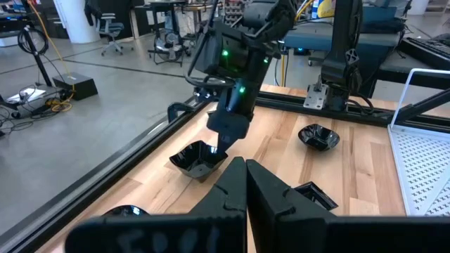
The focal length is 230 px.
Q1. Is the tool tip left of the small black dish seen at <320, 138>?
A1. yep

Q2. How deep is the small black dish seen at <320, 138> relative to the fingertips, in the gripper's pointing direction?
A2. 37.0 centimeters or so.

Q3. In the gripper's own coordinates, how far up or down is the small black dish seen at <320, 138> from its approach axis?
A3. It's 13.6 centimeters down in the gripper's frame.

